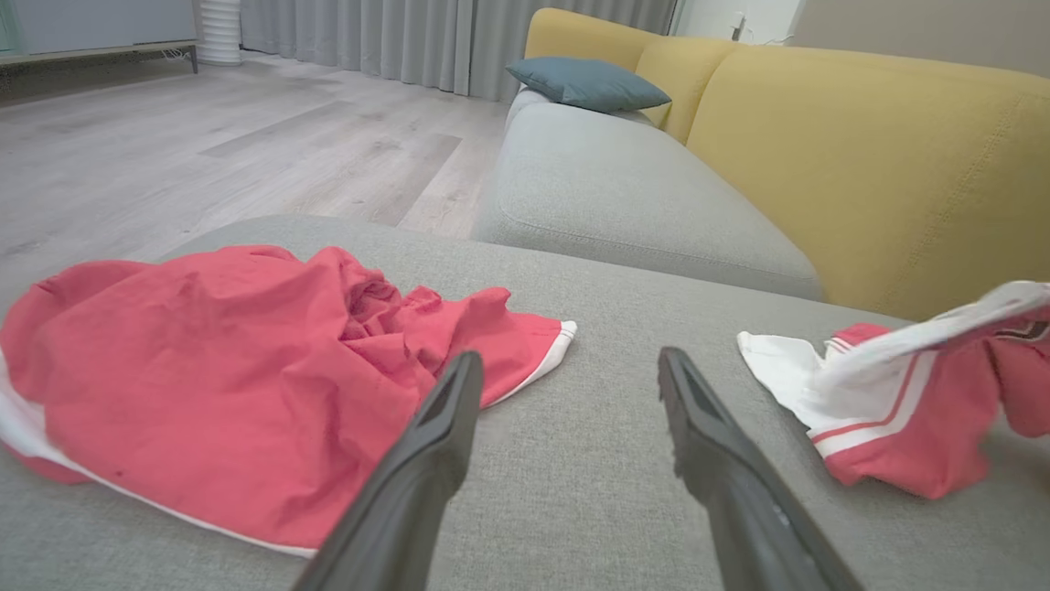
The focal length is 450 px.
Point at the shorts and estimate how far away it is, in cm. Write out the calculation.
Position in the image: (210, 377)
Endpoints: (232, 536), (300, 259)
Size in the image = sqrt((300 - 232)^2 + (536 - 259)^2) = 285 px
Real size ≈ 13.1 cm
Distance from the camera = focal length * real size / size in the image = 450 * 13.1 / 285 = 20.7 cm
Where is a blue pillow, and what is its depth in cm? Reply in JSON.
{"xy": [584, 83], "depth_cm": 155.3}
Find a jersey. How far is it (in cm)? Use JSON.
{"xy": [1034, 386], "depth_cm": 25.6}
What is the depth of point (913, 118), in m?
0.641
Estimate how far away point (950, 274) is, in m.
0.617
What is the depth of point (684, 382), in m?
0.091
